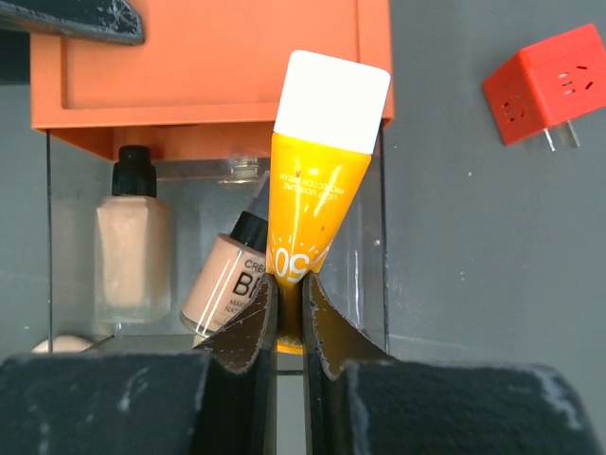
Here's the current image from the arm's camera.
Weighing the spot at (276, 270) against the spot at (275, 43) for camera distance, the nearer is the spot at (276, 270).
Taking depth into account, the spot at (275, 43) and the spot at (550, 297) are 30.1 cm apart.
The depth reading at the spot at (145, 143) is 23.3 cm.
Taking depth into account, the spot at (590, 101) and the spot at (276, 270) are 27.1 cm apart.
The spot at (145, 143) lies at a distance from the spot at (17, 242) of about 17.1 cm.
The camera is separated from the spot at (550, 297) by 31.2 cm.
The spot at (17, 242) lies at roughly 30.8 cm from the camera.
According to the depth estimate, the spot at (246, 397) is 4.9 cm from the camera.
